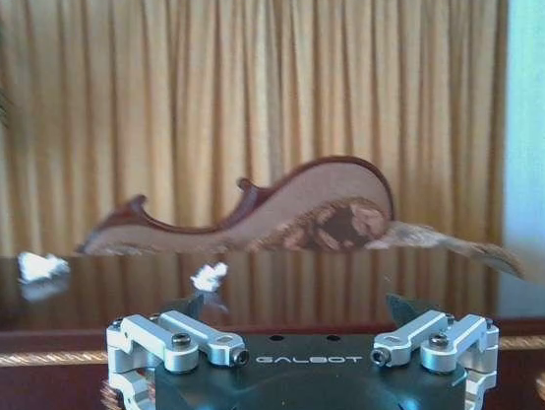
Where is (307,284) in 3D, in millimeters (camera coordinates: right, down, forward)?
(57, 129, 623)

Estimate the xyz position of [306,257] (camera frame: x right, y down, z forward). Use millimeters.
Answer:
(70, 108, 788)

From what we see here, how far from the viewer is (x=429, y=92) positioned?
2.652 m

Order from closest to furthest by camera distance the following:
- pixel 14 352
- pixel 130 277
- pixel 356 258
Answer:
pixel 14 352, pixel 130 277, pixel 356 258

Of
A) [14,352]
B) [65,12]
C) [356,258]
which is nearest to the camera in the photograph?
[14,352]

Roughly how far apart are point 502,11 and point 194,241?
256.2 cm

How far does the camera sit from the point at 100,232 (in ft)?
6.656

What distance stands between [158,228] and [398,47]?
196.2cm

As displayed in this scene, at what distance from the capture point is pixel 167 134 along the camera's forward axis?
2538 millimetres

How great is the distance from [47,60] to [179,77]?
84.8 centimetres

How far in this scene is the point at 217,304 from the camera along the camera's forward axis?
1.794 ft

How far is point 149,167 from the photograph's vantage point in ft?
8.524

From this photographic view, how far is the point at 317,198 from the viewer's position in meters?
2.011

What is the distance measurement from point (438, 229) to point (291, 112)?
1281 mm

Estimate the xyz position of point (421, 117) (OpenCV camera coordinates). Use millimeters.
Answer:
(1034, -604, 2656)

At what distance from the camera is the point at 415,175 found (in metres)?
2.676

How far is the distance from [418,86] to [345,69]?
1.692 feet

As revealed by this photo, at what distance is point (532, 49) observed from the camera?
2.007 meters

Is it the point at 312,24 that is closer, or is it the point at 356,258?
the point at 356,258

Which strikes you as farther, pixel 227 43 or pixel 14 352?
pixel 227 43

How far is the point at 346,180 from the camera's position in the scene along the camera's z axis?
2038mm

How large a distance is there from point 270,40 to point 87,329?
2.421 meters

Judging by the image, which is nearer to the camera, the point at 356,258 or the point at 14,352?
the point at 14,352
